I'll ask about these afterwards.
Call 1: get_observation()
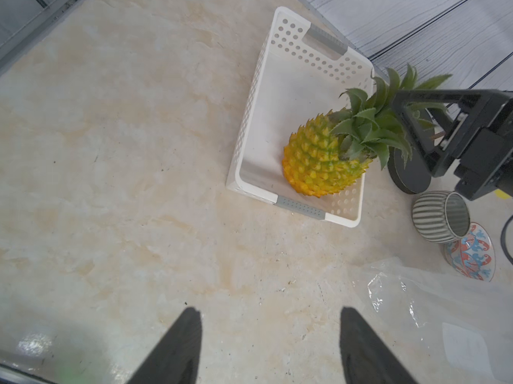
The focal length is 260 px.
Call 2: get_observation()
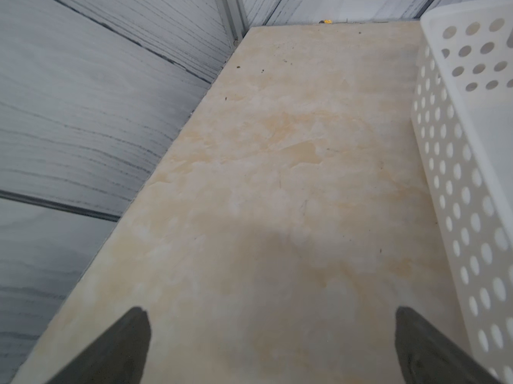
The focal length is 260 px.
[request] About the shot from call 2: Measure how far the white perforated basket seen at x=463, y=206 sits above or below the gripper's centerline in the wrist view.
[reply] Just 1.2 centimeters up.
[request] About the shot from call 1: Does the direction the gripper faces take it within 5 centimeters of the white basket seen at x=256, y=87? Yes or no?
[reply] yes
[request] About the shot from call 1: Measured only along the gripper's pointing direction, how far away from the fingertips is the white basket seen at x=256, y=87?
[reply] Around 30.7 centimeters to go.
